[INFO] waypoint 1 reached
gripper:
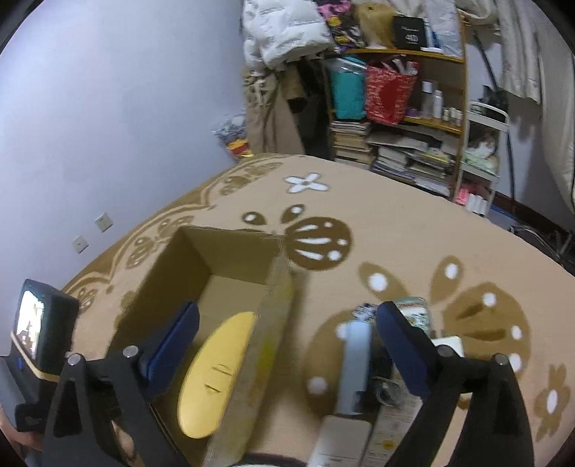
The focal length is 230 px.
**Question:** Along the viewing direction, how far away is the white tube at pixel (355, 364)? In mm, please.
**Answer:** 208 millimeters

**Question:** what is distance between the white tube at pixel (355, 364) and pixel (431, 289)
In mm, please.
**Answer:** 154 millimeters

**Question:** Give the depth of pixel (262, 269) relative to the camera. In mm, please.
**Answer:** 293 millimeters

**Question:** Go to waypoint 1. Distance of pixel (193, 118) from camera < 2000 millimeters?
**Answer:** Yes

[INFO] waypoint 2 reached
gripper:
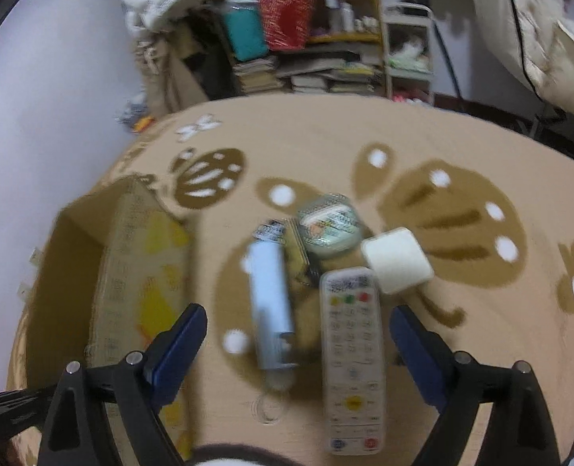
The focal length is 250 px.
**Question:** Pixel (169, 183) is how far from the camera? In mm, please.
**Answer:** 336 millimeters

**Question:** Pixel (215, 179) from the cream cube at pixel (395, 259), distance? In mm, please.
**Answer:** 243 millimeters

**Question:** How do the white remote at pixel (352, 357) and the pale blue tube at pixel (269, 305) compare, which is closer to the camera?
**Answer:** The white remote

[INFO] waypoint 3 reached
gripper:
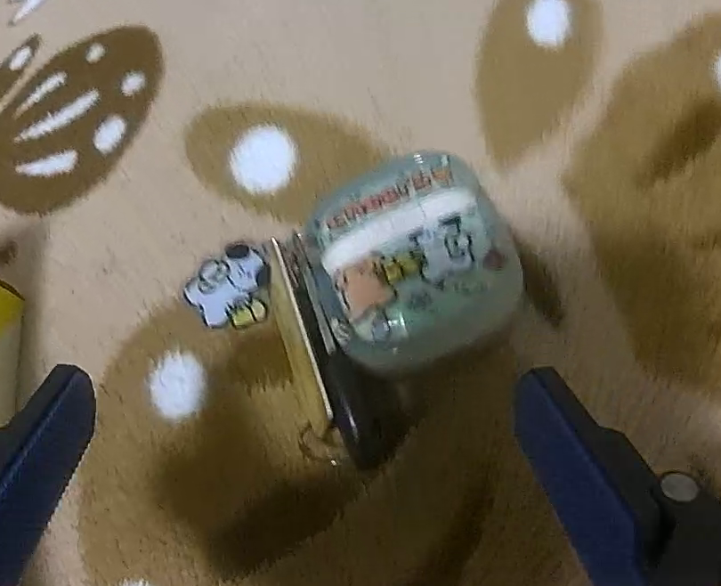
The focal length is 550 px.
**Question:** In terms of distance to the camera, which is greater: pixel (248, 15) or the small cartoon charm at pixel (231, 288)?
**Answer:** Pixel (248, 15)

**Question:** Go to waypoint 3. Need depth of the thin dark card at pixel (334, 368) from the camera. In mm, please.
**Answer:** 136 millimeters

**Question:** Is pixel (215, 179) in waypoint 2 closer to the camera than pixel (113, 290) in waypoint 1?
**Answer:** Yes

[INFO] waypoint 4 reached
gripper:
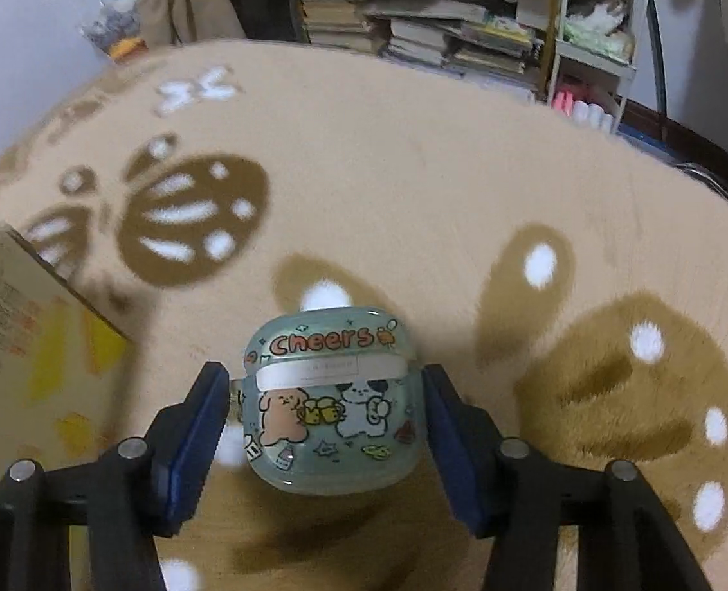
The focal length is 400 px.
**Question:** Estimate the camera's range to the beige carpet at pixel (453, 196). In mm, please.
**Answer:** 242 millimeters

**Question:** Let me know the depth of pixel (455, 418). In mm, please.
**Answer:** 89 millimeters

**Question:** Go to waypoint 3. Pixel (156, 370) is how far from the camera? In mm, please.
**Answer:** 170 millimeters

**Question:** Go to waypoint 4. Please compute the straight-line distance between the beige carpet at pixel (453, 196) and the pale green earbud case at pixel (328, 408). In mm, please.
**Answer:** 180 millimeters

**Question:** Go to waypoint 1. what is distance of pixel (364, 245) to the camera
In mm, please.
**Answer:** 346 millimeters

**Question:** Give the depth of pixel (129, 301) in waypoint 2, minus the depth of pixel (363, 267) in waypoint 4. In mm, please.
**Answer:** -69 millimeters

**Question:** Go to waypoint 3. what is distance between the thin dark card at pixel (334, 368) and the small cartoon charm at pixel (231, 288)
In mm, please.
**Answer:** 56 millimeters

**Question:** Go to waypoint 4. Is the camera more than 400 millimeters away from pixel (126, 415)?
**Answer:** No

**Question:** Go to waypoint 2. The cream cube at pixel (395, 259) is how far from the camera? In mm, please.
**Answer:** 181 millimeters

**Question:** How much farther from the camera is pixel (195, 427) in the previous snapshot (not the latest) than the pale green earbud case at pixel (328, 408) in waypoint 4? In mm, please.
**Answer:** 58 millimeters

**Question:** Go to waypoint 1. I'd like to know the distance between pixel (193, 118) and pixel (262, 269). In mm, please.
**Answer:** 1231 millimeters

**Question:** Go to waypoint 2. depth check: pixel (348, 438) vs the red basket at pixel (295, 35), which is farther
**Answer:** The red basket at pixel (295, 35)

